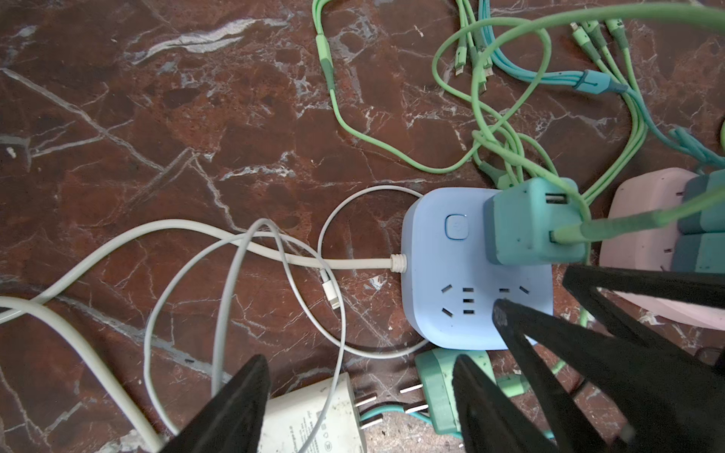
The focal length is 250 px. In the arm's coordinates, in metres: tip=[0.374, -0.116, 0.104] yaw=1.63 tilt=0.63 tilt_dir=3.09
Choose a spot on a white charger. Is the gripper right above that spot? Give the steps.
White charger: pixel (313, 415)
Going straight down, the gripper lands at: (348, 321)
Offset right in the picture ≈ -0.022 m
Offset up in the picture ≈ -0.047 m
Picture right, in the arm's axes = (cos(yaw), sin(yaw)) = (cos(1.63), sin(1.63)) = (-0.059, 0.998)
Picture up, in the arm's axes = (-sin(yaw), cos(yaw)) = (-0.998, -0.059)
Move = offset right × picture right + offset up × picture up = -0.022 × (-0.059, 0.998) + (-0.047) × (-0.998, -0.059) = (0.048, -0.019) m
New position = tip + move = (0.374, -0.116) + (0.048, -0.019) = (0.422, -0.135) m
Distance to move = √(0.048² + (-0.019)²) = 0.052 m
Lined up (within 0.02 m)? 0.052 ≥ 0.02, so no
